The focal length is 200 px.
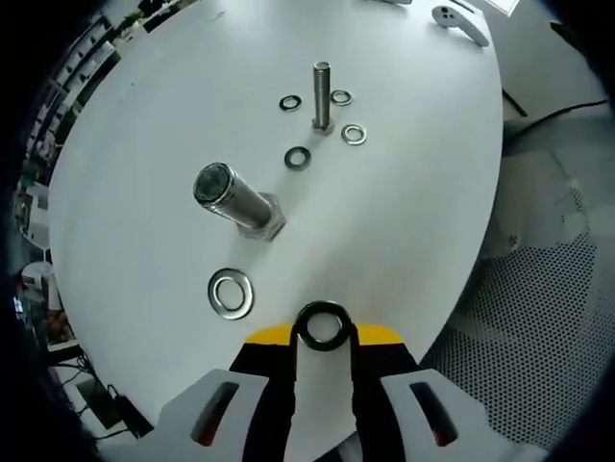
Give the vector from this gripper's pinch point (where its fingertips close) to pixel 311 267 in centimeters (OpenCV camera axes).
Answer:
(-0.3, -3.0, 0.6)

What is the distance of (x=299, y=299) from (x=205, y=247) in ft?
0.258

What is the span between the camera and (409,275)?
0.129 meters

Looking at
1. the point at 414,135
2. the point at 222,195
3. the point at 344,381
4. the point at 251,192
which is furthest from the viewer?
the point at 414,135

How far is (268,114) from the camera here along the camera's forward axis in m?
0.145

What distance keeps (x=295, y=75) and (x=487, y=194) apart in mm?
210

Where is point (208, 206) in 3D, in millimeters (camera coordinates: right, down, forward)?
(-43, -11, 68)

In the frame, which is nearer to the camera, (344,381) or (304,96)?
(344,381)

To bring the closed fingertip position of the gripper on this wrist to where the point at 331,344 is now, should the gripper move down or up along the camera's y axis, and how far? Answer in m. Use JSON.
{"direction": "down", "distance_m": 0.021}

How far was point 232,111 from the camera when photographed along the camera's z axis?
0.484 feet

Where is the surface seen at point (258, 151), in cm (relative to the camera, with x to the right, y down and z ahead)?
(-4.8, -6.4, 14.1)

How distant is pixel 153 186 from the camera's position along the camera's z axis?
14.1 centimetres

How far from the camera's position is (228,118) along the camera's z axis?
146mm

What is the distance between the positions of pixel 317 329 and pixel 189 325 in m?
0.103

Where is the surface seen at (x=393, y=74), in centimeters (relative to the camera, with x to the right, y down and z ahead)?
(7.4, -16.4, 15.1)

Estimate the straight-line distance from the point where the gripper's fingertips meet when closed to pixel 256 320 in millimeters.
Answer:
43

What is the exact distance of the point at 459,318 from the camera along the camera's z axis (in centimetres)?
13.8

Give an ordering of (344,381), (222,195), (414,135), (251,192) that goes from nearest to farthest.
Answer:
(222,195), (251,192), (344,381), (414,135)

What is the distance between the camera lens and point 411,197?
13.5 centimetres

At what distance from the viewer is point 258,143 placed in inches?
5.59

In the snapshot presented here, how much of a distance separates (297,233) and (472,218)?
0.139 metres

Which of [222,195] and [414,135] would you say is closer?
[222,195]

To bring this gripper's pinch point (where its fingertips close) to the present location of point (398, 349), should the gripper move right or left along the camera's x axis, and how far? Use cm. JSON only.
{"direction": "right", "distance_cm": 3.5}

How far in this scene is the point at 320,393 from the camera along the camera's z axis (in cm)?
12.0

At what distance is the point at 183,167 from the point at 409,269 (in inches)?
7.87

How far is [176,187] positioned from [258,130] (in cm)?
8.6

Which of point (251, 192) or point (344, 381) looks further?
point (344, 381)
